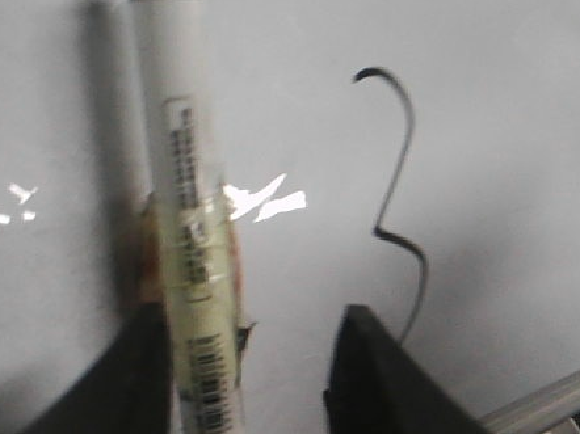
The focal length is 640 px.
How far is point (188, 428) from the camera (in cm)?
15.2
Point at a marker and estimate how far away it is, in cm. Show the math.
Location: (180, 168)
Endpoints: (158, 231), (233, 222)
Span in the image = √((233 - 158)² + (231 - 222)²) = 76 px
Actual span ≈ 1.8 cm
Distance from the camera = focal length × actual span / span in the image = 640 × 1.8 / 76 = 15.2 cm
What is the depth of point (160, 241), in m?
0.147
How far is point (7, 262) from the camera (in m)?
0.141
